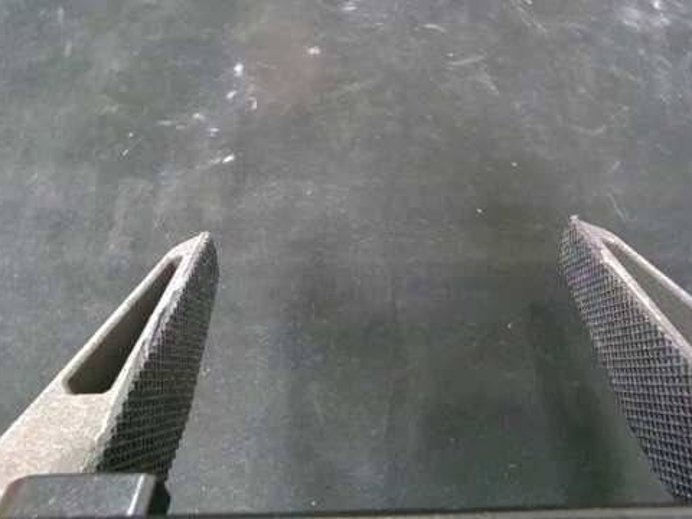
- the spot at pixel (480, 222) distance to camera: 21.0 centimetres.
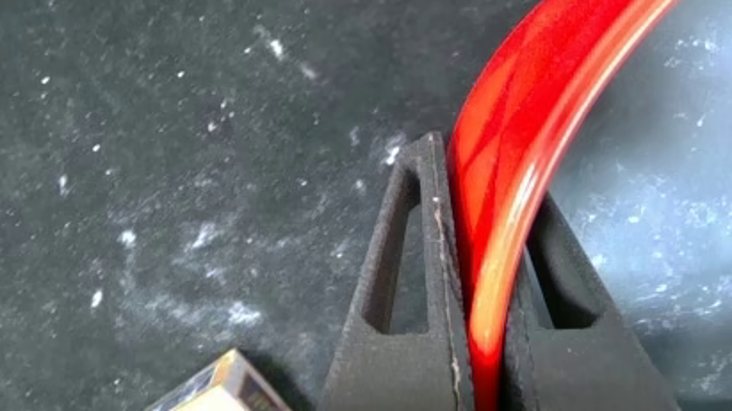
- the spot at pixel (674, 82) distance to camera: 12.8 centimetres.
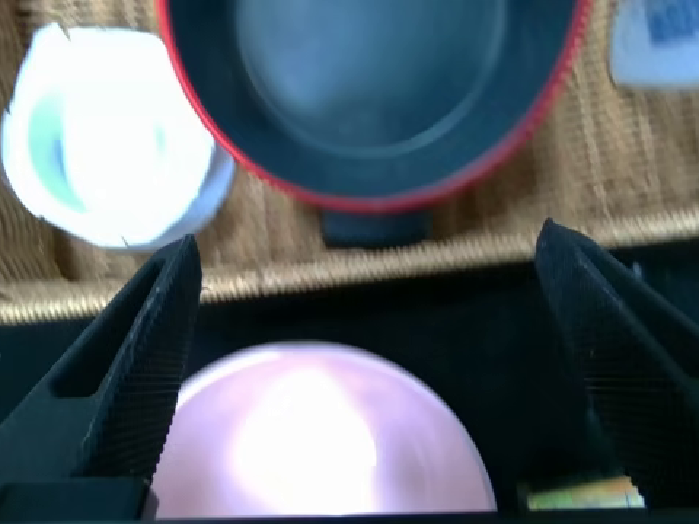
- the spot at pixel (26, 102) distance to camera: 20.3 centimetres.
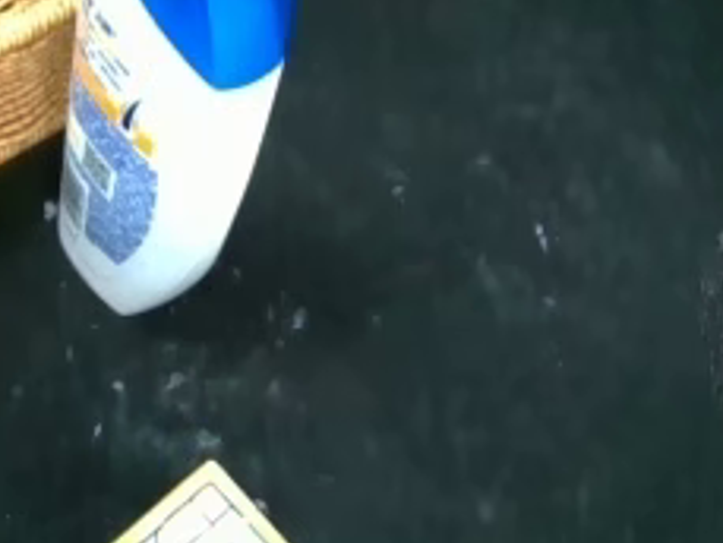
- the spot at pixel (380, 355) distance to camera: 34.8 centimetres.
